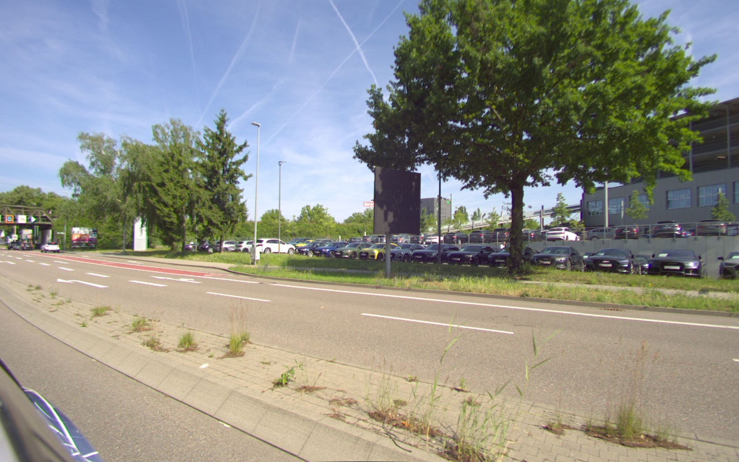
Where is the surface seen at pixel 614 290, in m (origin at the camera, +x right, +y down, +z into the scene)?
(8.18, 1.93, 12.55)

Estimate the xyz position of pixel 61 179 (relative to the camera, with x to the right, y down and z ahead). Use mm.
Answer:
(-45222, -7277, 57334)

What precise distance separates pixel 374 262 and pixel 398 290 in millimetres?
12086

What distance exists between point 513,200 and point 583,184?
2.97m

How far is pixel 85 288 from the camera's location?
12.9 metres

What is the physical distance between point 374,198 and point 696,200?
224 feet

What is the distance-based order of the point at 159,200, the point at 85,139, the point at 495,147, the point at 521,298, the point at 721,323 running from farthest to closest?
the point at 85,139
the point at 159,200
the point at 495,147
the point at 521,298
the point at 721,323

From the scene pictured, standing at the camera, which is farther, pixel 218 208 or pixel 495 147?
pixel 218 208

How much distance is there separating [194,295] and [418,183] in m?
10.1

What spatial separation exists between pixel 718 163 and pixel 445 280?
78527mm

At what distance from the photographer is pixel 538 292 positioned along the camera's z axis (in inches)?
475

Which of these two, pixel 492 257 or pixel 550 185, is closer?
pixel 550 185

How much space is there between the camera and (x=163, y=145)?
1818 inches

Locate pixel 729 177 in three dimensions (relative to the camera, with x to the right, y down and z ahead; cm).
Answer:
(5301, -737, 5560)

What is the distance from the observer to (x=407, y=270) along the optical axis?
21.1 meters

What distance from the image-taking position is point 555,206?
45.4m

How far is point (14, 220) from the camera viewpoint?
76.8 meters

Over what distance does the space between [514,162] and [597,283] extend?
647 centimetres

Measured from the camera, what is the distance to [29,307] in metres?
7.64

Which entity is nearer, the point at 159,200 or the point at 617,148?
the point at 617,148

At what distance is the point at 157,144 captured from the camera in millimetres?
45929

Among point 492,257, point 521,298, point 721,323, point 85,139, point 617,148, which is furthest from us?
point 85,139

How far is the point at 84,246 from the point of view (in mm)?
68200
